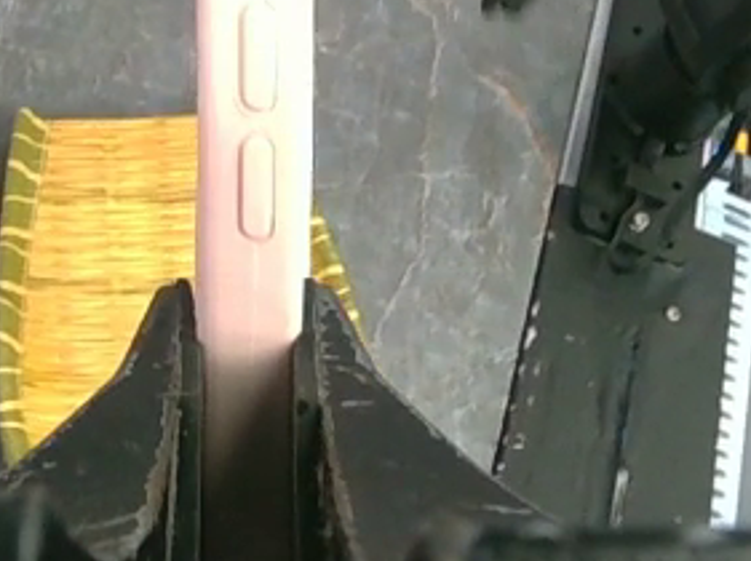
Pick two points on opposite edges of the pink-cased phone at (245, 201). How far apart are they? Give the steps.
Physical span ≈ 1.2 cm
Opposite edges: (199, 201), (308, 201)
Span in pixels = 308 − 199 = 109 px
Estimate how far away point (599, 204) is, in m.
0.587
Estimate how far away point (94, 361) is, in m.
0.481
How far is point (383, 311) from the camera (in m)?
0.538
